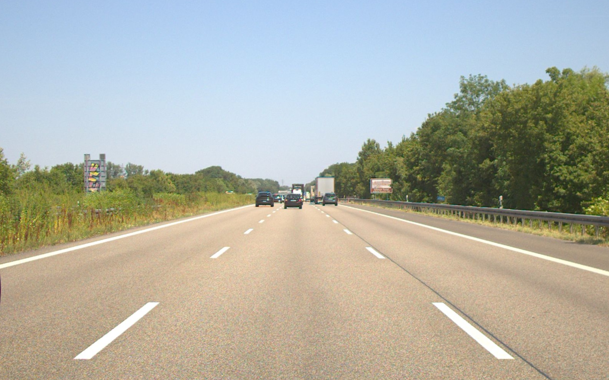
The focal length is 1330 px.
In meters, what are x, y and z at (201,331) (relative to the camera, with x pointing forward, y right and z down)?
(14.51, -1.12, 1.54)

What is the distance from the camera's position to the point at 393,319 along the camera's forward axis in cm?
1589

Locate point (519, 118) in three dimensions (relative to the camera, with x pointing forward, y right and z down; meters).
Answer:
(70.75, 11.47, -3.82)

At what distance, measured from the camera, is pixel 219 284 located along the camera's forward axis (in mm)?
21273

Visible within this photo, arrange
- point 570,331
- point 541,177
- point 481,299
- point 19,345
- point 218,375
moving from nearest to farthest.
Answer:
1. point 218,375
2. point 19,345
3. point 570,331
4. point 481,299
5. point 541,177

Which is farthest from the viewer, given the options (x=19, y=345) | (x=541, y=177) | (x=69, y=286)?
(x=541, y=177)

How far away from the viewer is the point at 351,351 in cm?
1278

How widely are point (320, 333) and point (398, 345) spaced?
119 cm

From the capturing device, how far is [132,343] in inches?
526

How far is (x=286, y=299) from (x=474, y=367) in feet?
23.3

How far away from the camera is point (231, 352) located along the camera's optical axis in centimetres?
1267

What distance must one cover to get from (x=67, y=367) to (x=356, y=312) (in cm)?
626

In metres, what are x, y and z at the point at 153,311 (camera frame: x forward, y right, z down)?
(16.74, -1.91, 1.53)

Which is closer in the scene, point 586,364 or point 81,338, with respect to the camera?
point 586,364

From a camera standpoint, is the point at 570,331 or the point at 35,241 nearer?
the point at 570,331

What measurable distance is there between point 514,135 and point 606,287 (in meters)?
50.0

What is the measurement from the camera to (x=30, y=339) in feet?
44.6

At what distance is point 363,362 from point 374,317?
14.2 feet

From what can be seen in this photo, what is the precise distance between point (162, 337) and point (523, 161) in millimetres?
59559

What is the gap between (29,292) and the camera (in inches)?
774

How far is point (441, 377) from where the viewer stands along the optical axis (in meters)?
10.9

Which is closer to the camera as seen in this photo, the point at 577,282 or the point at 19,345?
the point at 19,345

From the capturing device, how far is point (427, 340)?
1371 cm
